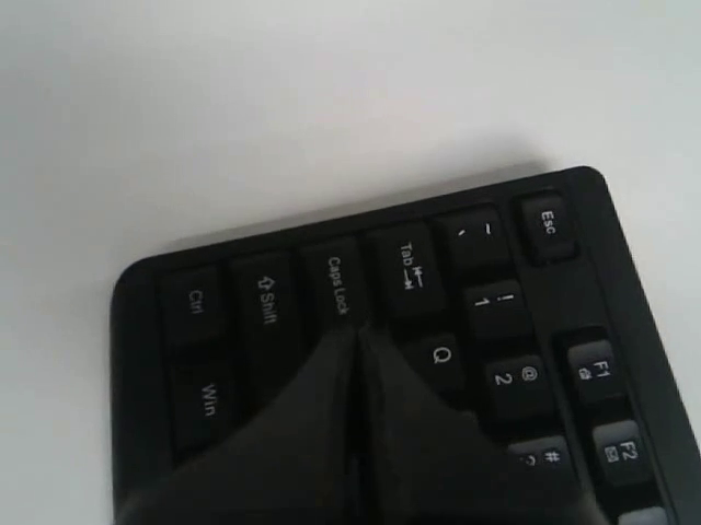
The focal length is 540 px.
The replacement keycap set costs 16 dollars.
is the camera less than 30 cm away from the Tab key at 409,266

Yes

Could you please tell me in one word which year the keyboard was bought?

Unknown

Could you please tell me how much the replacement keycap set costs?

The replacement keycap set costs 16 dollars.

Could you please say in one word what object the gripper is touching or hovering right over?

Keyboard

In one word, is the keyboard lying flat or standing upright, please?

Flat

Find the depth of the spot at pixel 69,487. Report lengths in cm. No need to be exact. Reply in plain English.

Around 15 cm.

Next: the spot at pixel 80,263 or the spot at pixel 331,436, which is closer to the camera? Reply in plain English.

Going with the spot at pixel 331,436.

